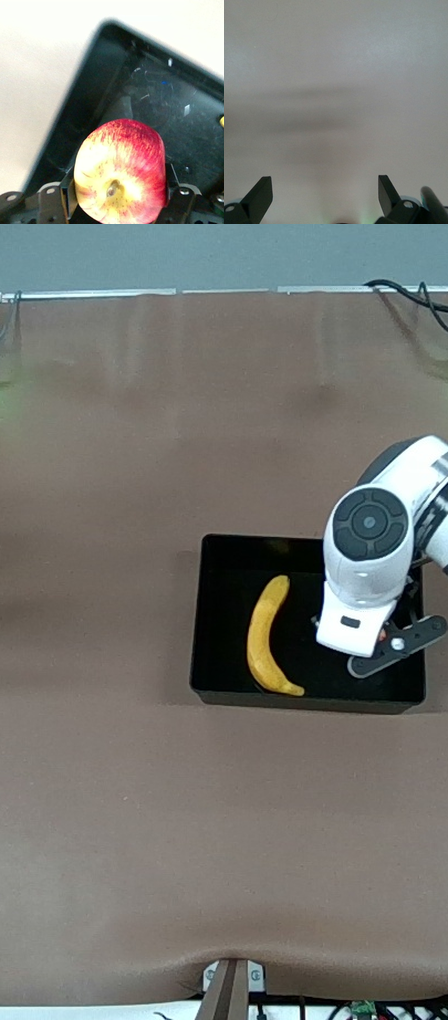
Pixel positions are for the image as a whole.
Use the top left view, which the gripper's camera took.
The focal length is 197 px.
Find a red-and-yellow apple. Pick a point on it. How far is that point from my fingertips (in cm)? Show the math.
Where the fingertips would meet: at (122, 178), depth ≈ 16.4 cm
Red-and-yellow apple: at (119, 170), depth ≈ 12.2 cm
Forward = object depth - fingertip depth = 12.2 - 16.4 = -4.2 cm
Right of the fingertips ≈ 0.0 cm
Down from the fingertips ≈ -2.1 cm
Distance = √(forward² + right² + down²) = √((-4.2)² + 0.0² + (-2.1)²) = 4.7 cm
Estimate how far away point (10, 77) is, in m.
0.30
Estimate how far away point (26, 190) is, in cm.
20.3
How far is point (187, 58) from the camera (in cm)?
24.5
